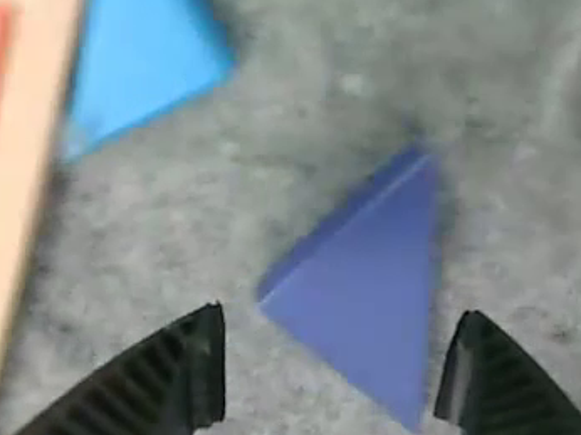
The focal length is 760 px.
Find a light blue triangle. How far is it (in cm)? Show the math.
Pixel: (136, 22)
Edge pixels: (87, 18), (231, 43)
Size in the image = sqrt((231 - 87)^2 + (43 - 18)^2) = 146 px
Real size: about 2.4 cm
Depth = focal length * real size / size in the image = 760 * 2.4 / 146 = 12.5 cm
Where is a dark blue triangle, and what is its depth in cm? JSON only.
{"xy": [366, 279], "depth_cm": 13.5}
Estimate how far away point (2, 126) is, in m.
0.130
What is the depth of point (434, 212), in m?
0.131
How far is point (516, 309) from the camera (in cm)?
15.3
